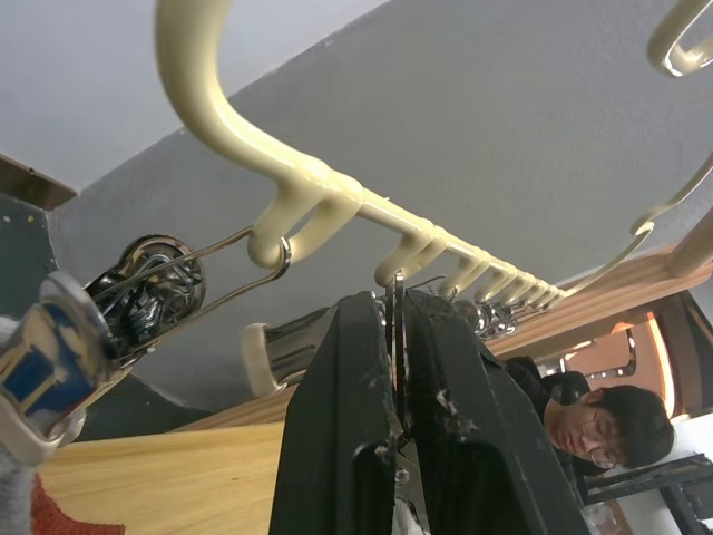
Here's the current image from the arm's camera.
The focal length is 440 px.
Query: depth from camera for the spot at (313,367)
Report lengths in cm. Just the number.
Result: 7.2
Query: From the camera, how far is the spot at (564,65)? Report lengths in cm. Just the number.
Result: 69.2
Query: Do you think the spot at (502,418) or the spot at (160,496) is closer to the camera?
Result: spot at (502,418)
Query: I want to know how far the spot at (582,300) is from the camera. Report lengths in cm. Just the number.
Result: 43.5
